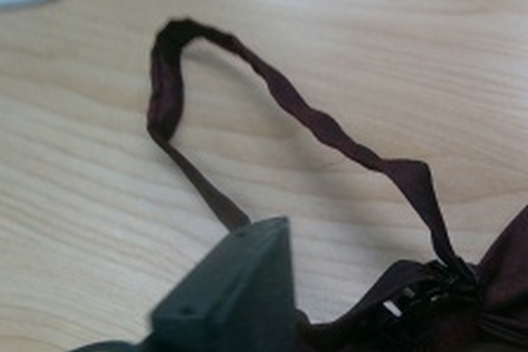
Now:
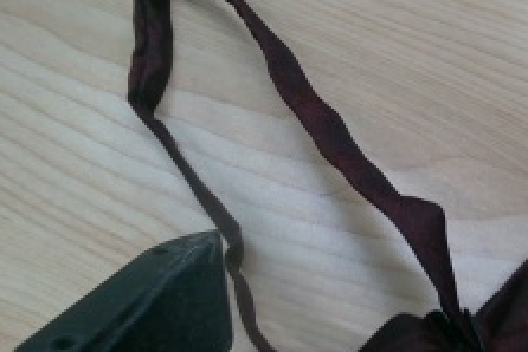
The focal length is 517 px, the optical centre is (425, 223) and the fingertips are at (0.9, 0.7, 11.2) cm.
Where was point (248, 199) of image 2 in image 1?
[254, 204]
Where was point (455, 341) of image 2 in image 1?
[452, 274]
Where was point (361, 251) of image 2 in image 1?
[358, 237]
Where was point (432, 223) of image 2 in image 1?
[418, 174]
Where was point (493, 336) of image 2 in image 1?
[488, 284]
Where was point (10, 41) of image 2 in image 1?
[42, 102]
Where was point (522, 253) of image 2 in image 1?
[504, 224]
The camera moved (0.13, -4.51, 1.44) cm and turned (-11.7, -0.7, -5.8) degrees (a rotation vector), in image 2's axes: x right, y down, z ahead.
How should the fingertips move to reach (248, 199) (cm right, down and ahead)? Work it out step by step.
Same point in image 1: (254, 204)
Lens distortion: small
With the camera's turn undone = (254, 204) rotated by (11.7, 0.7, 5.8) degrees = (264, 79)
Parallax in y = 79 − 199 = -120 px
Pixels from centre = 79 − 223 = -144 px
Depth = (focal length × move down − pixels from centre × move ahead) / parallax = (517 × (-4.51) − (-144) × 1.44) / (-120) = (-2331.67 − (-207.36)) / (-120) = -2124.31 / (-120) = 17.7 cm
Right of the camera = (x − centre x) × depth / focal length = (248 − 425) × 17.7 / 517 = -6.1 cm
Down from the camera = (y − centre y) × depth / focal length = (199 − 223) × 17.7 / 517 = -0.8 cm
From the fingertips = (right, down, depth) − fingertips = (-6.1, -0.8, 17.7) − (0.9, 0.7, 11.2) = (-7.0, -1.5, 6.5) cm
Would the fingertips close on that exact spot? no
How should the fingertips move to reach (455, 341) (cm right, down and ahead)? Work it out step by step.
Same point in image 1: (452, 274)
Lens distortion: small
With the camera's turn undone = (452, 274) rotated by (11.7, 0.7, 5.8) degrees = (458, 171)
Parallax in y = 171 − 341 = -170 px
Pixels from centre = 171 − 223 = -52 px
Depth = (focal length × move down − pixels from centre × move ahead) / parallax = (517 × (-4.51) − (-52) × 1.44) / (-170) = (-2331.67 − (-74.88)) / (-170) = -2256.79 / (-170) = 13.3 cm
Right of the camera = (x − centre x) × depth / focal length = (455 − 425) × 13.3 / 517 = 0.8 cm
Down from the camera = (y − centre y) × depth / focal length = (341 − 223) × 13.3 / 517 = 3.0 cm
From the fingertips = (right, down, depth) − fingertips = (0.8, 3.0, 13.3) − (0.9, 0.7, 11.2) = (-0.1, 2.3, 2.1) cm
Would the fingertips close on that exact spot? no
